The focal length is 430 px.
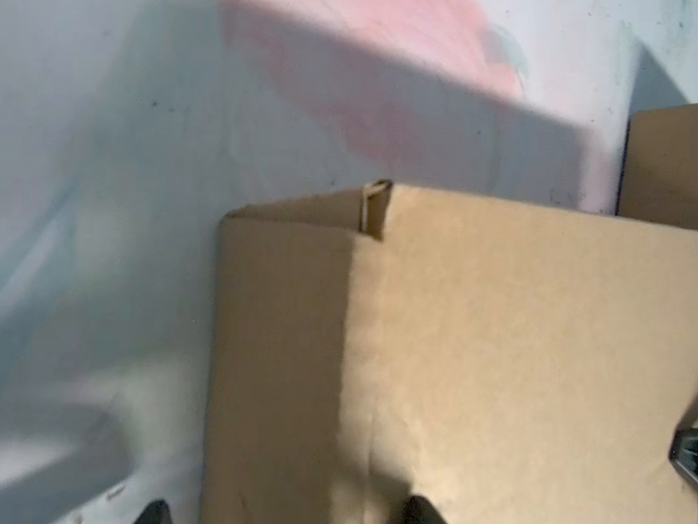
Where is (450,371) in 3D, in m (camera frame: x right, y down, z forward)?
(0.023, 0.025, 0.109)

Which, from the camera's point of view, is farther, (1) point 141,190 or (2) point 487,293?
(2) point 487,293

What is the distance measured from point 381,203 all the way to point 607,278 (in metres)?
0.119

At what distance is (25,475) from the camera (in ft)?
0.267

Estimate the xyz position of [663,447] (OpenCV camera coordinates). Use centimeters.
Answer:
(14.6, 8.2, 23.0)

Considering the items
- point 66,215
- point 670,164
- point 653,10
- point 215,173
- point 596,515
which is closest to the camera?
point 66,215

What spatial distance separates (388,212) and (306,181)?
1.84 inches

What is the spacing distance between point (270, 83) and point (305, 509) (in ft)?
0.327

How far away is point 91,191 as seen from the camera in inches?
3.40

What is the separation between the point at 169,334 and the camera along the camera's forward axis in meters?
0.103

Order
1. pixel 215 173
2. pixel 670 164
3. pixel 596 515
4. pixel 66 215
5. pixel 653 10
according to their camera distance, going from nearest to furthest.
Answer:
pixel 66 215 < pixel 215 173 < pixel 596 515 < pixel 670 164 < pixel 653 10

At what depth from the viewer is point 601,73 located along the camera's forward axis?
0.319 metres

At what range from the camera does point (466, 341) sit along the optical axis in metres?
0.114

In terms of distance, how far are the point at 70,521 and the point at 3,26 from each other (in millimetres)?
98

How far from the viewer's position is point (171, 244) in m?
0.101

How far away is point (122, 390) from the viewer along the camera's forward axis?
0.313 ft

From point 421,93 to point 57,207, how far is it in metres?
0.135

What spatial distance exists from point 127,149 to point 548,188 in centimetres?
24.6

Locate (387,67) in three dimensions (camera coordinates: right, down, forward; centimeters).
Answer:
(1.2, -6.3, 15.6)

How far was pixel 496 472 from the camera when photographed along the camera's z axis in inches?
4.91

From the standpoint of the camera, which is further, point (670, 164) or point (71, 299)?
point (670, 164)

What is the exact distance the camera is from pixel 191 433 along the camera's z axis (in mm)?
110
